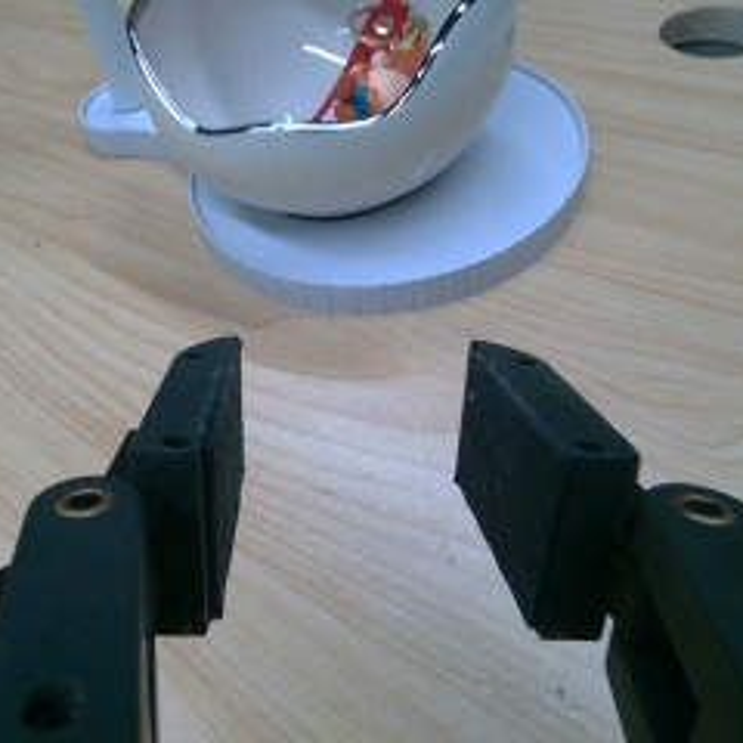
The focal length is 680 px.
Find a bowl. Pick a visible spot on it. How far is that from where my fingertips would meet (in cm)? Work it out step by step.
Where the fingertips would meet: at (352, 410), depth ~ 11.2 cm
Bowl: at (320, 100), depth ~ 28.0 cm
Forward = object depth - fingertip depth = 28.0 - 11.2 = 16.8 cm
Right of the fingertips ~ 0.0 cm
Down from the fingertips ~ -11.9 cm
Total distance = sqrt(forward**2 + right**2 + down**2) = sqrt(16.8**2 + 0.0**2 + (-11.9)**2) = 20.6 cm
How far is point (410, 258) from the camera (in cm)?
24.3
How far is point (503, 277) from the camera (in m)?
0.245
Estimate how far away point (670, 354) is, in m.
0.216
